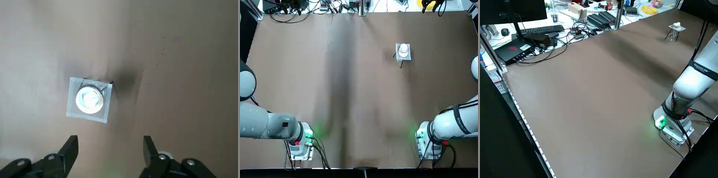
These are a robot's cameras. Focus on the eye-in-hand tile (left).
Does the end effector need a leftward or rightward shift to align with the crucible seen at x=88, y=99?
Left.

Determine if the end effector, advanced 45 centimeters along its pointing direction, would still be short of the crucible seen at x=88, y=99.
No.

